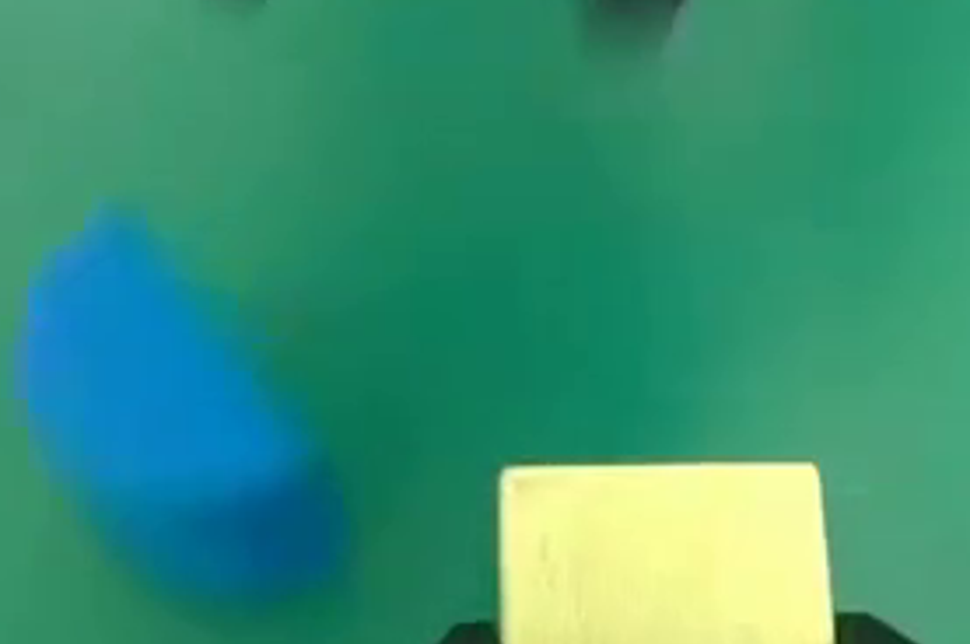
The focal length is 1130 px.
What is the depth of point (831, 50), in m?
0.176
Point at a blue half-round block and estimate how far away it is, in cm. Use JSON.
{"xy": [176, 449], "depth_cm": 11.7}
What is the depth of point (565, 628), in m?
0.104
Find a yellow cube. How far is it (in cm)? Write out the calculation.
Location: (667, 614)
Edges: (502, 640), (831, 631)
Size in pixels = √((831 − 502)² + (640 − 631)²) = 329 px
Actual size ≈ 3.0 cm
Distance = focal length × actual size ÷ size in pixels = 1130 × 3.0 ÷ 329 = 10.3 cm
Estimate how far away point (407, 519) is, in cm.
14.5
